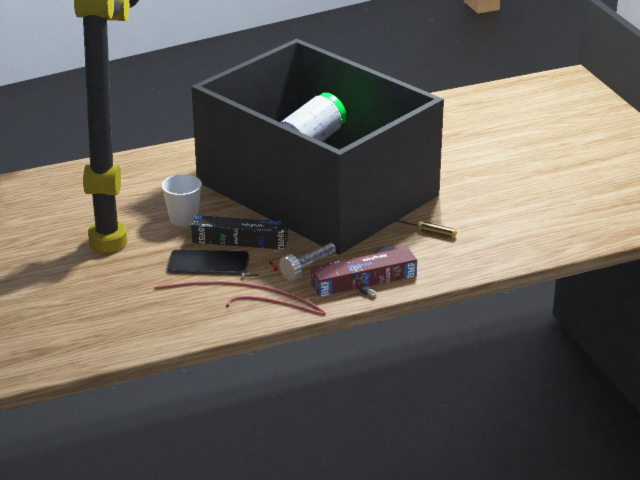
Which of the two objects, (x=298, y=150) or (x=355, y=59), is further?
(x=355, y=59)

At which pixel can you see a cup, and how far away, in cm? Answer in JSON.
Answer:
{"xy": [182, 198], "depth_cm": 287.6}

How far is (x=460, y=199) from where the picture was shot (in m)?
3.01

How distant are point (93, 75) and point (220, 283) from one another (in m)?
0.45

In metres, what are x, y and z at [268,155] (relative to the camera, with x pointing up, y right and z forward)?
(0.163, -0.099, 2.865)

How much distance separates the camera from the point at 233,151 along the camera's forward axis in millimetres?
2938

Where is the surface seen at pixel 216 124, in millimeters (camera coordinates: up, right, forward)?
(228, -205, 2941)

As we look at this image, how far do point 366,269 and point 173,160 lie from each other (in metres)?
0.61

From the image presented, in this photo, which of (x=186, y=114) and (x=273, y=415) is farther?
(x=186, y=114)

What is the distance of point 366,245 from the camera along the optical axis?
2865mm

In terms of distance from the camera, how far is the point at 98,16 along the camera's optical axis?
265.6 centimetres

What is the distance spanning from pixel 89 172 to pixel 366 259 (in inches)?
21.27

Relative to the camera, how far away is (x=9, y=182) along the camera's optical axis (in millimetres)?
3067

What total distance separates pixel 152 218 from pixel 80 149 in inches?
70.59

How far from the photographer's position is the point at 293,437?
138.43 inches

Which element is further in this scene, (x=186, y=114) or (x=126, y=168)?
(x=186, y=114)

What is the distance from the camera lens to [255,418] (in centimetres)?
357.5

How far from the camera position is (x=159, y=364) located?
256.8 centimetres

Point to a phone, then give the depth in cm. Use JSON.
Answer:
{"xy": [208, 262], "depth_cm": 280.2}
